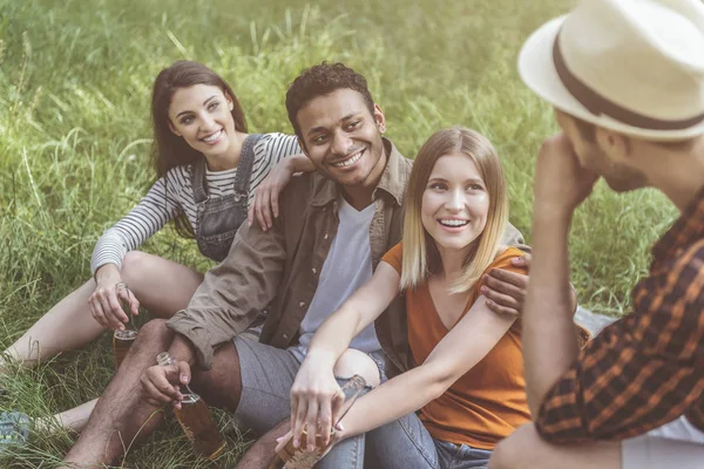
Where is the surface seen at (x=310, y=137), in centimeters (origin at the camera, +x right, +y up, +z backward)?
(-14, 33, -303)

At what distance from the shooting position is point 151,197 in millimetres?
3631

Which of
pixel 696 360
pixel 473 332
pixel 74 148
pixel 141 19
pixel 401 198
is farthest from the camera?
pixel 141 19

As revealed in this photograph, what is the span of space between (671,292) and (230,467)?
1795mm

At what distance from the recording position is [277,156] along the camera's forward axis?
3.55 metres

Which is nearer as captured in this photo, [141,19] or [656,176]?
[656,176]

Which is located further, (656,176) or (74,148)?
(74,148)

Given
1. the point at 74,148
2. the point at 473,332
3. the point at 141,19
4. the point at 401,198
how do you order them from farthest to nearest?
the point at 141,19 → the point at 74,148 → the point at 401,198 → the point at 473,332

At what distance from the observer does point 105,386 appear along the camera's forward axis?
11.2ft

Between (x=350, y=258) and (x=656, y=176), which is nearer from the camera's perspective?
(x=656, y=176)

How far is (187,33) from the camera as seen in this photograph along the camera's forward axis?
6.12 m

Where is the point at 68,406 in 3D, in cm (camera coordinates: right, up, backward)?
(-106, -64, -333)

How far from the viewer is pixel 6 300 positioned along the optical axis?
12.2 ft

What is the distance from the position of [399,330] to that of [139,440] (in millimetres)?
925

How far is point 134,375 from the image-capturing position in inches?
112

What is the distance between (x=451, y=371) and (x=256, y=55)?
13.2ft

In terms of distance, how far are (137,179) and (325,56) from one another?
5.56ft

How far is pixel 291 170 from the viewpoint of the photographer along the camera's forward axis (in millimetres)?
3264

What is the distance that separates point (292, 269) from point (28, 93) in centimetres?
269

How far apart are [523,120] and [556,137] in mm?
3417

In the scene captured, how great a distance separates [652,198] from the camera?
454 cm

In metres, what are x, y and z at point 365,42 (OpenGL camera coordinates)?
(0.10, 1.40, -6.52)

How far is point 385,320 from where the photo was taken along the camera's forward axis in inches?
116
